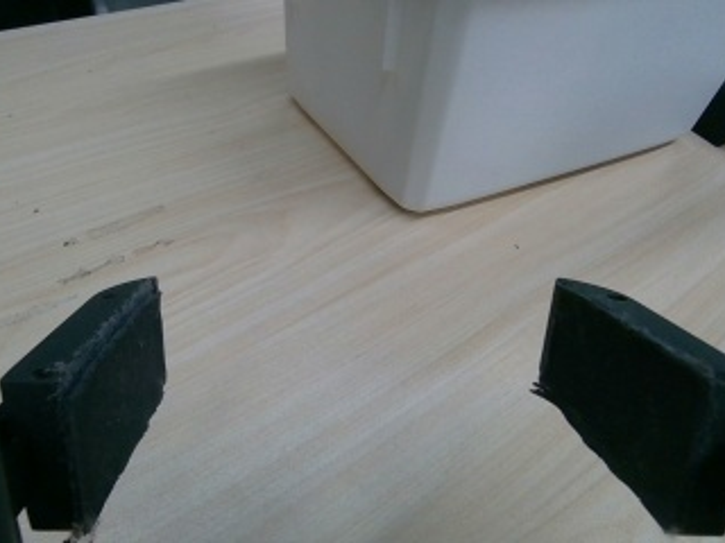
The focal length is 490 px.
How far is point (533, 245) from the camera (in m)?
0.242
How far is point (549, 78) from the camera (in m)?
0.218
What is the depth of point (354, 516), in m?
0.154
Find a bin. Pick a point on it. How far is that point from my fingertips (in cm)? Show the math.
Where the fingertips would meet: at (352, 304), depth ≈ 11.4 cm
Bin: at (531, 91), depth ≈ 21.9 cm
Ahead = object depth - fingertip depth = 21.9 - 11.4 = 10.5 cm
Right of the fingertips ≈ 8.9 cm
Down from the fingertips ≈ -8.8 cm
Total distance = sqrt(ahead^2 + right^2 + down^2) = sqrt(10.5^2 + 8.9^2 + (-8.8)^2) = 16.3 cm
